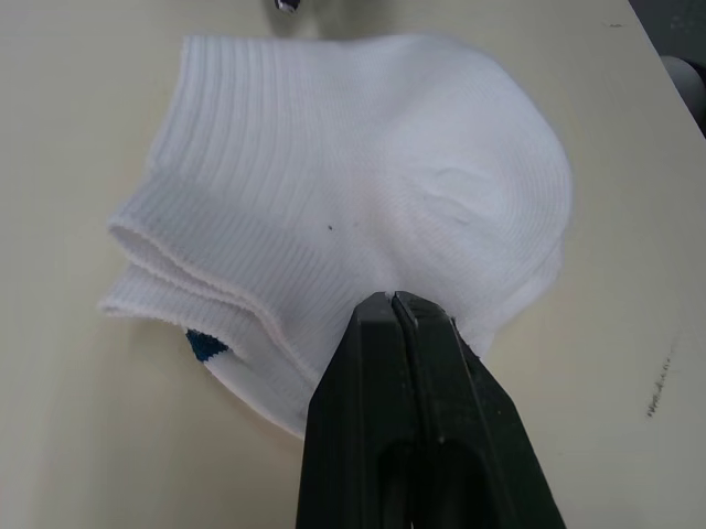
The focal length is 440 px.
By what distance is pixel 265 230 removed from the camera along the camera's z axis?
0.288ft

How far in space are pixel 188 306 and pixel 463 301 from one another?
5.9 centimetres

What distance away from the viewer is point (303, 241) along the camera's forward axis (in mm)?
92

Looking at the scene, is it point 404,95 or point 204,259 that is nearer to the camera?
point 204,259

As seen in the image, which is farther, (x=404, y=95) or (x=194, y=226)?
(x=404, y=95)

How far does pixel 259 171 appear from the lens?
92 millimetres

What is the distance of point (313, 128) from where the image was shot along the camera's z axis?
10.3 cm

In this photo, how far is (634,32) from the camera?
17.1cm

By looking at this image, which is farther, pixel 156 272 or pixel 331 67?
pixel 331 67

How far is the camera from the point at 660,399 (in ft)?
0.389

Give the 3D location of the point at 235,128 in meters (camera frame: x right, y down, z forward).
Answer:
(-0.025, -0.028, 0.091)

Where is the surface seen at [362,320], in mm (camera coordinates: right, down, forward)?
(1, 9, 72)

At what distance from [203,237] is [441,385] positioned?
0.050 metres

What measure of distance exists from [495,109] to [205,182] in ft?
0.241

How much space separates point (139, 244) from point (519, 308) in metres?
0.084

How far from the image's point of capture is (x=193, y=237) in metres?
0.079

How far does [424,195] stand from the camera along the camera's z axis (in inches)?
4.02

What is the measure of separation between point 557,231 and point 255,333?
0.252 ft

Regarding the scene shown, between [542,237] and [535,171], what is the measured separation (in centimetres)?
1.7

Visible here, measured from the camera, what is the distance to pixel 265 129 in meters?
0.096

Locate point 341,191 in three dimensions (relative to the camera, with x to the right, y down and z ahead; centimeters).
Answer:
(-0.3, -1.7, 10.1)
